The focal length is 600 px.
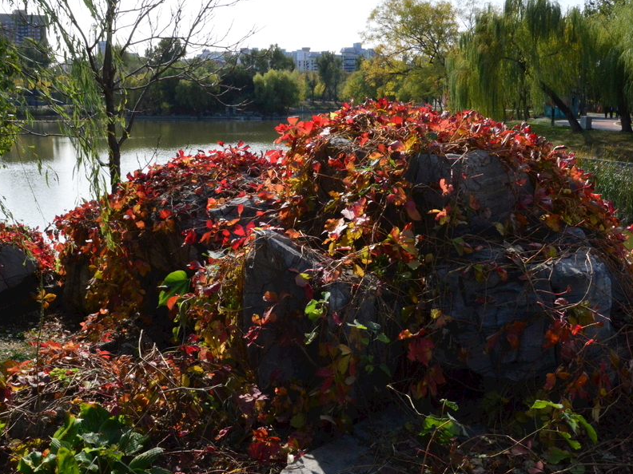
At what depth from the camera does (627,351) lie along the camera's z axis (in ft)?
9.70

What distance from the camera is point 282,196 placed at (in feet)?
11.6

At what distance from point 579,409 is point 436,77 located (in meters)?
25.2

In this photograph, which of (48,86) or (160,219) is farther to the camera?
(160,219)

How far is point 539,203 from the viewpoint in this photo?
3.32 m

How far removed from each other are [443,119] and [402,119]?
0.27 meters

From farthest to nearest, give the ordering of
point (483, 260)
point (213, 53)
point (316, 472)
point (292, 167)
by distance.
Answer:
point (213, 53) → point (292, 167) → point (483, 260) → point (316, 472)

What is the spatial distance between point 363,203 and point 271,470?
1.32 meters

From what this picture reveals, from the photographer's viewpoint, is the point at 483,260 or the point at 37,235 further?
the point at 37,235

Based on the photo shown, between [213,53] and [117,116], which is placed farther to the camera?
[213,53]

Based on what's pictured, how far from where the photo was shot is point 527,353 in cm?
280

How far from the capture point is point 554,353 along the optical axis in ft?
9.28

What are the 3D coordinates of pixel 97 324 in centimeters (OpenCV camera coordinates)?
(-153, 61, 422)

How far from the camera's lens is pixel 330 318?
2675 mm

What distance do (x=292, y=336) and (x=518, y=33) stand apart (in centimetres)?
1812

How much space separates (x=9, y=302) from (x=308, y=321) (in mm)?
4071

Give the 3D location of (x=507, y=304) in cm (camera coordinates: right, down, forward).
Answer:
(92, 32, 284)

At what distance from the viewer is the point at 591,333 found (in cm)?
276

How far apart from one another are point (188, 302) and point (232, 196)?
51.8 inches

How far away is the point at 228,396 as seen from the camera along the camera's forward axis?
293cm

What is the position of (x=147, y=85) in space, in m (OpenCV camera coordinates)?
(-1.71, -1.54, 6.11)

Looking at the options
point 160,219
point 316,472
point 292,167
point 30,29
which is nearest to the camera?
point 316,472

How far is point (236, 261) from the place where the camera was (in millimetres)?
2947
